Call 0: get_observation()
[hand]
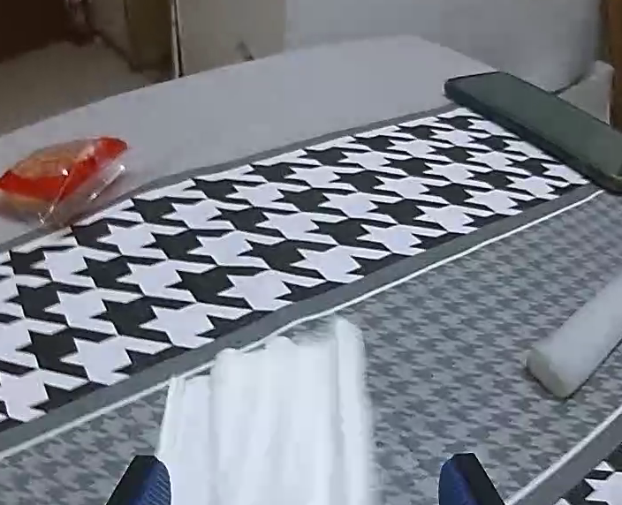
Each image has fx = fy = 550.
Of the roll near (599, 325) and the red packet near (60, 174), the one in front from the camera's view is the roll.
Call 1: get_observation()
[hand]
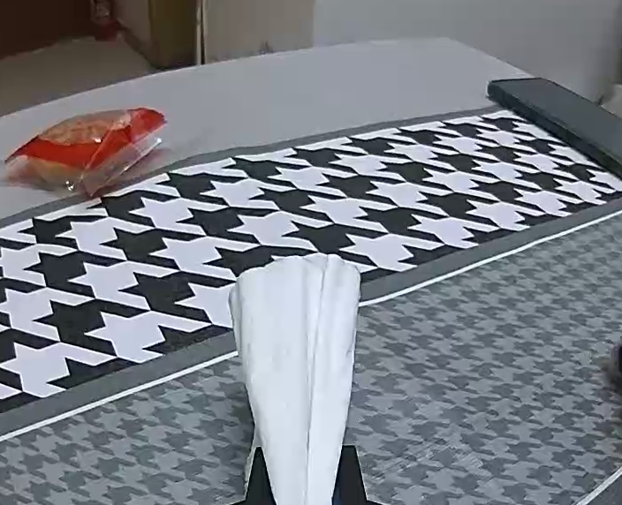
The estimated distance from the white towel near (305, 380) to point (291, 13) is 1.374 m.
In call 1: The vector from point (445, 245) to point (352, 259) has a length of 0.044 m.
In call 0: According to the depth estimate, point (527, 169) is 0.323 m from the camera.
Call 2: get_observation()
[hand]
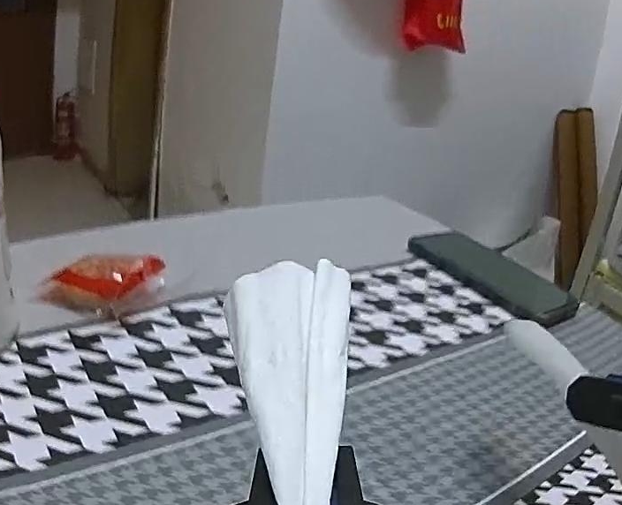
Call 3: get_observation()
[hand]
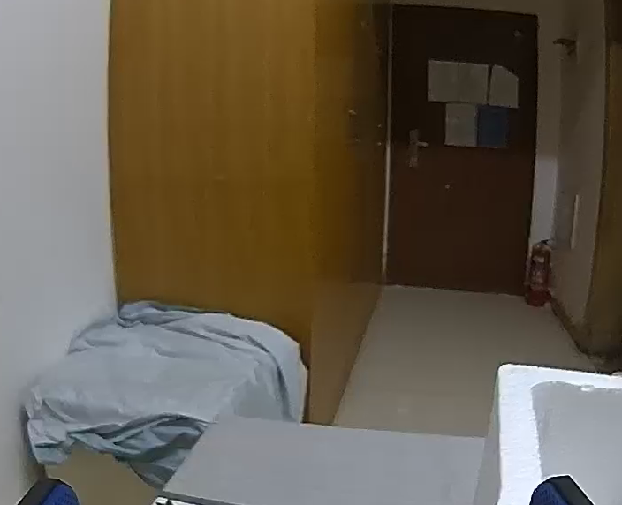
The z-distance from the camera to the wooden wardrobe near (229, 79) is 1.361 m.
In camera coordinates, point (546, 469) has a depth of 0.280 m.
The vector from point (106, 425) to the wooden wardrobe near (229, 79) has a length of 0.897 m.
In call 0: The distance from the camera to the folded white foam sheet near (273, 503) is 0.151 m.
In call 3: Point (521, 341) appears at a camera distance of 2.885 m.
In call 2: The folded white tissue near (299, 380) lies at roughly 0.117 m from the camera.
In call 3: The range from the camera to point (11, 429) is 1.063 m.
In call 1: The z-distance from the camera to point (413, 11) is 1.335 m.
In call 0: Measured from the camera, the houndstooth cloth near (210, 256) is 0.250 m away.
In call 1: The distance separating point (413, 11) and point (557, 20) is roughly 0.632 m.
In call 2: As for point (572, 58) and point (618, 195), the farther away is point (572, 58).
